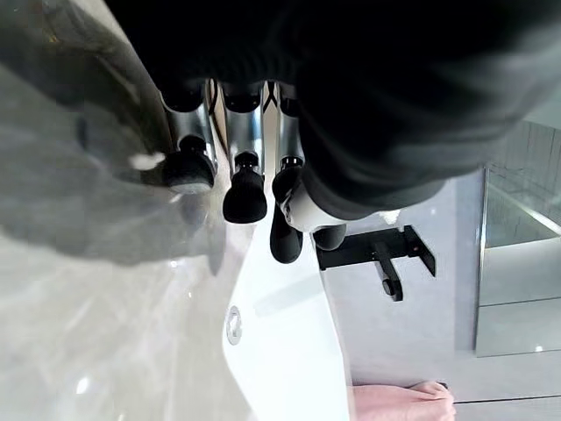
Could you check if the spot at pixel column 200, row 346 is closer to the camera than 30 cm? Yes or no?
Yes
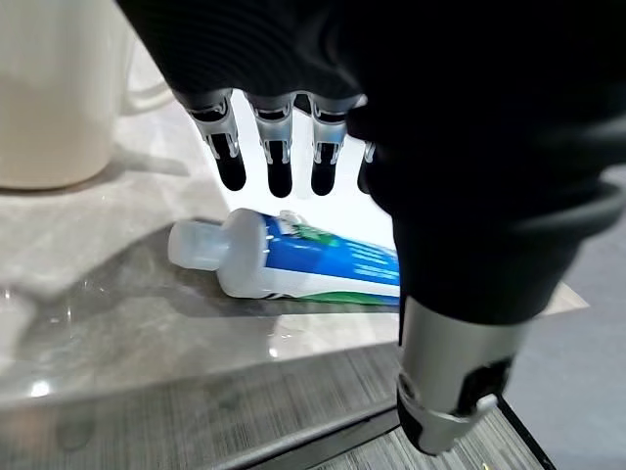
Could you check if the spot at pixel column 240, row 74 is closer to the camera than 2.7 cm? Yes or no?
No
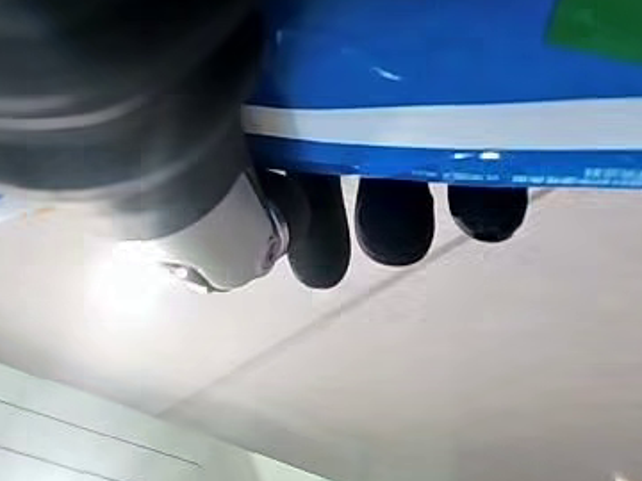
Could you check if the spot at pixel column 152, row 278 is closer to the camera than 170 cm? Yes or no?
Yes
